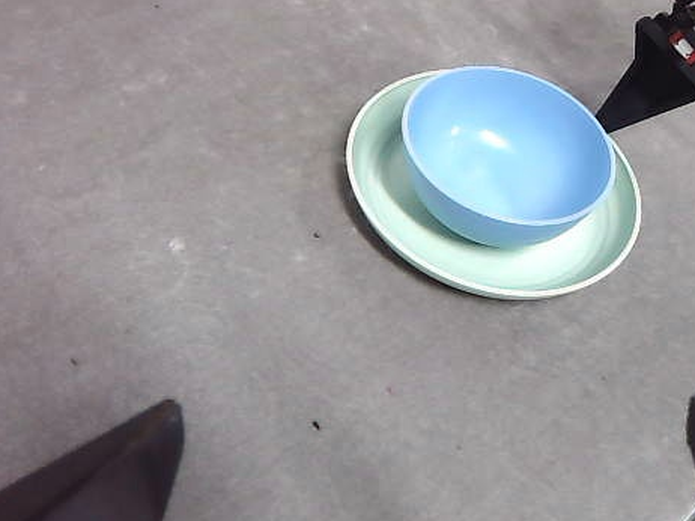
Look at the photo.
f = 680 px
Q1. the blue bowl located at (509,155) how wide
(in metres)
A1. Approx. 0.131 metres.

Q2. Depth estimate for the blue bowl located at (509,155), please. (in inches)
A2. Approx. 18.8 inches.

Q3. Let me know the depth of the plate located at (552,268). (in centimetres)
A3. Approx. 43.2 centimetres.

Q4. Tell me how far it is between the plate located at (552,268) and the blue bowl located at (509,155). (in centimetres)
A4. Approx. 9.3 centimetres.

